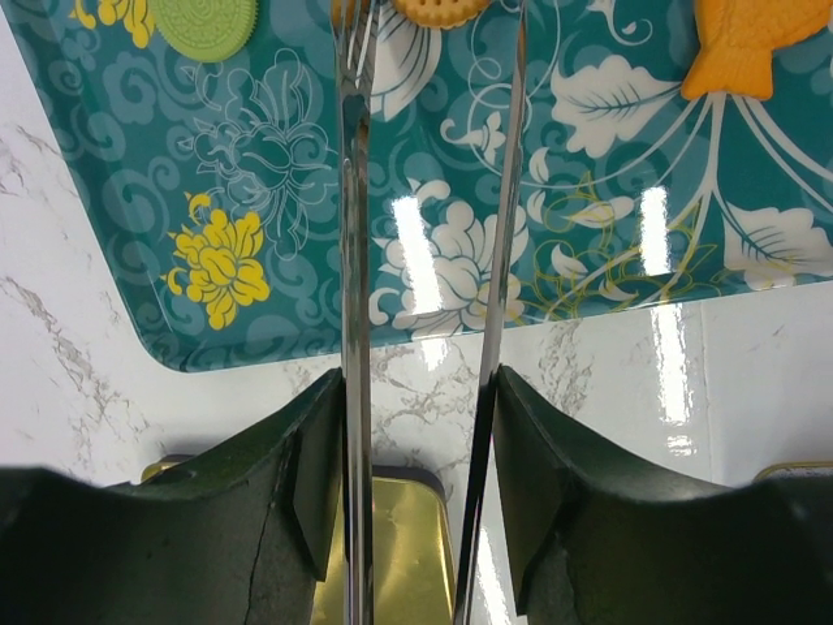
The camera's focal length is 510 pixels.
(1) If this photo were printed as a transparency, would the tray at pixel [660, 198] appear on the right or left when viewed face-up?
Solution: Right
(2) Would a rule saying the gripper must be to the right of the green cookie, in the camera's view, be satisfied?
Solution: Yes
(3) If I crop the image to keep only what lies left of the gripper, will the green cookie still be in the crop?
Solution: Yes
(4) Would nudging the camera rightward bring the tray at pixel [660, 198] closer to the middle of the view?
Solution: Yes
